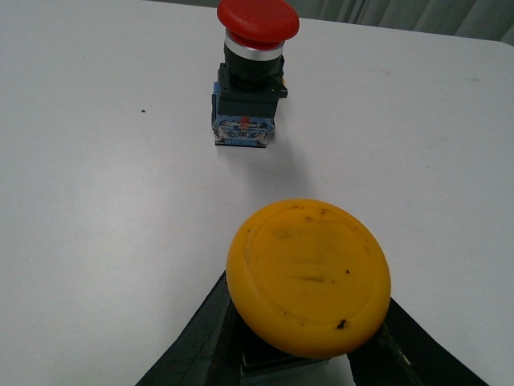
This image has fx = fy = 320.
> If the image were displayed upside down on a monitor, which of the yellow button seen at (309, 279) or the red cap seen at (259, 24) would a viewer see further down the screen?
the red cap
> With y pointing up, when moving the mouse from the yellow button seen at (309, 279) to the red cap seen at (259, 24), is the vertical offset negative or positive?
positive
